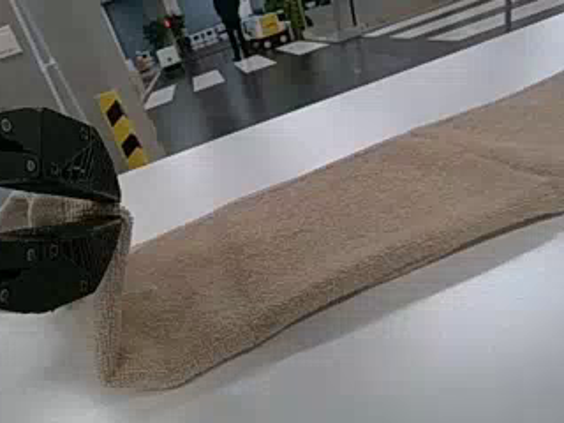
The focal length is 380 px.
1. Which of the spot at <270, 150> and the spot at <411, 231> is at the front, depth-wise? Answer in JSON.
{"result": "spot at <411, 231>"}
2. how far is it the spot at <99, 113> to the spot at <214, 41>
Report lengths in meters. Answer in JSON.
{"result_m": 8.3}
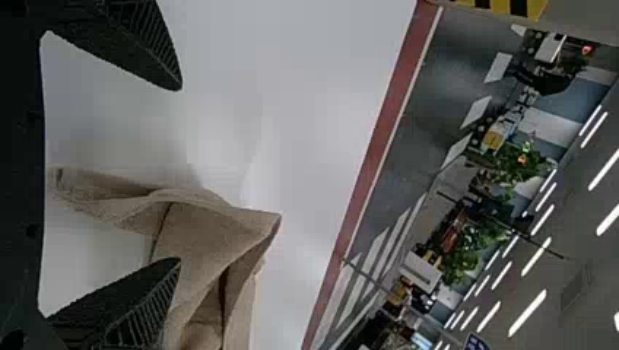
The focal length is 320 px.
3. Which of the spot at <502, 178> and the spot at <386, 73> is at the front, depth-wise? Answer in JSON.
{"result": "spot at <386, 73>"}
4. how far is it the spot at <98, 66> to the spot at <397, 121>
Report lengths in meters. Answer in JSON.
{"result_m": 3.1}
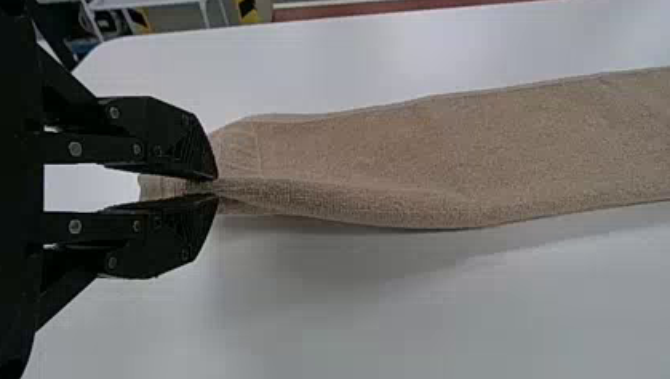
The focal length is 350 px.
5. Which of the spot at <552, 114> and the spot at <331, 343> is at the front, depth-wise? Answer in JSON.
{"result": "spot at <331, 343>"}
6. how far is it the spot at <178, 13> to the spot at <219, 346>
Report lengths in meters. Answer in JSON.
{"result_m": 2.2}
